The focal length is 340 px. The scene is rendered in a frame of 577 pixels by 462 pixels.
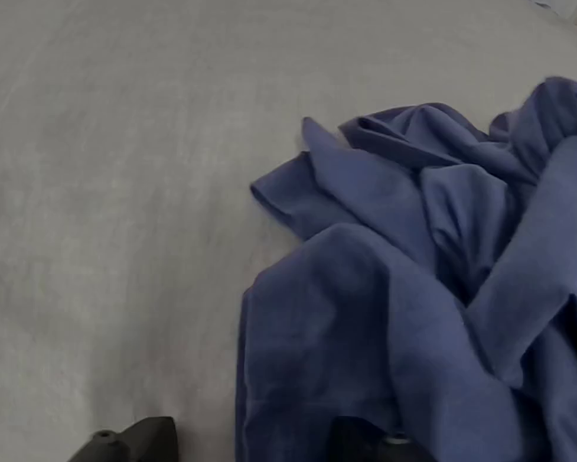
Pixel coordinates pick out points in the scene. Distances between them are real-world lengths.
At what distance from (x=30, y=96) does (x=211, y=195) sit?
0.514 feet

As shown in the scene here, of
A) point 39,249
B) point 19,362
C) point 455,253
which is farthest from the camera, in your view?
point 455,253

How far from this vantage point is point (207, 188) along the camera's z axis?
0.144m

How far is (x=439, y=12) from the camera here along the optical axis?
31.1 cm

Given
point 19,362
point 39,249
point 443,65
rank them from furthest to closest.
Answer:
1. point 443,65
2. point 39,249
3. point 19,362

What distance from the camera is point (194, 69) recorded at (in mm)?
187

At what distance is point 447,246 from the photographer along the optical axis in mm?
147

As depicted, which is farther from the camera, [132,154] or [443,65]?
[443,65]

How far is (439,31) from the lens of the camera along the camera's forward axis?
0.276 metres

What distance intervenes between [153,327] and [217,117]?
11.0 centimetres

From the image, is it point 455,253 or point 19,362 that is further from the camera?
point 455,253

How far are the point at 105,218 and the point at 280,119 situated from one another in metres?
0.100

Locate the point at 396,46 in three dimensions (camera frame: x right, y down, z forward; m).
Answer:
(0.087, -0.147, 0.236)

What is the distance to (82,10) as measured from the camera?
9.19 inches

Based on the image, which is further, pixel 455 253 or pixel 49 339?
pixel 455 253

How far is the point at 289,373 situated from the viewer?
4.41 inches

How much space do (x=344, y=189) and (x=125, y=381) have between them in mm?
123

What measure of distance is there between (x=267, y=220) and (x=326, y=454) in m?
0.095

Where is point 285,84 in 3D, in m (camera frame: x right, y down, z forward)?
(0.000, -0.086, 0.187)

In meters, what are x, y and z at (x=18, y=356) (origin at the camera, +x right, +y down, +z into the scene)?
(-0.106, 0.046, 0.095)

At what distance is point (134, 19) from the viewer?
0.725ft

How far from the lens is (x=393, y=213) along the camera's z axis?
15.2cm

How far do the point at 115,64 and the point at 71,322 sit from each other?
6.65 inches
